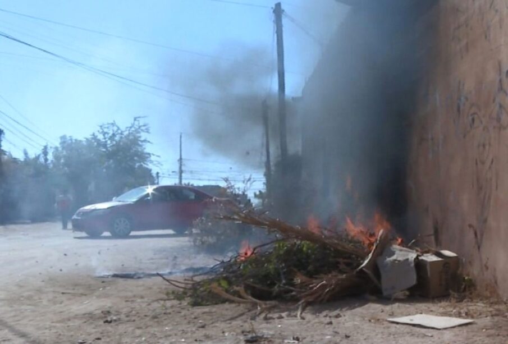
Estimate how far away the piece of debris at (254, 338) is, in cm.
639.5
